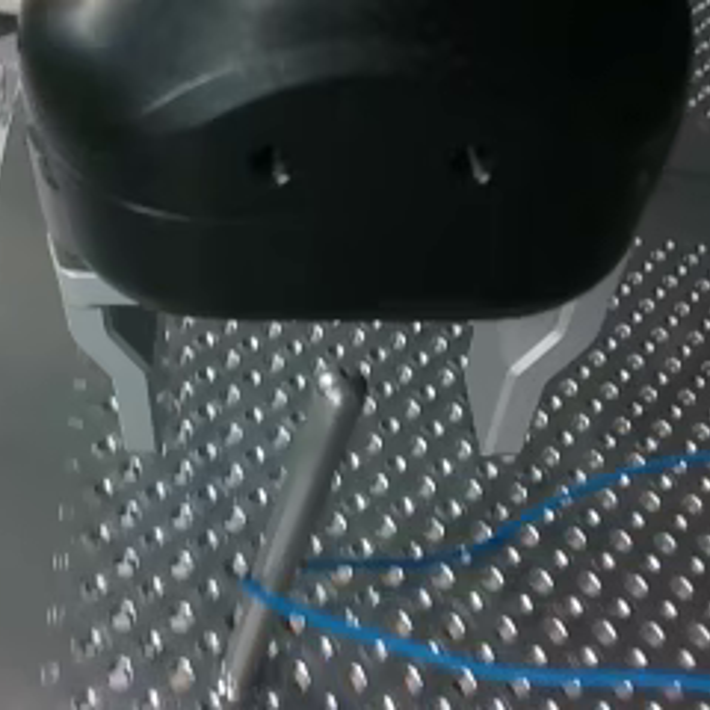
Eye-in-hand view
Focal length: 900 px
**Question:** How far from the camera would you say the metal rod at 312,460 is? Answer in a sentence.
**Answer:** It's roughly 8.0 inches from the lens.

